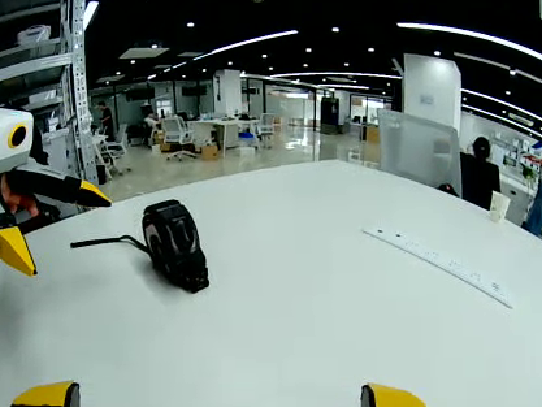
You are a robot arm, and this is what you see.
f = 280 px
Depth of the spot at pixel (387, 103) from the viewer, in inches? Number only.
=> 210
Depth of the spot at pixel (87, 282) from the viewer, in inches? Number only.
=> 10
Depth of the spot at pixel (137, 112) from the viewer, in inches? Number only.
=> 206
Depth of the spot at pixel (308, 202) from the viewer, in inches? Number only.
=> 21
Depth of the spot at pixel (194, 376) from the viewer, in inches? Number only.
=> 7
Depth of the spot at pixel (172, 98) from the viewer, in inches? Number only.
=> 215
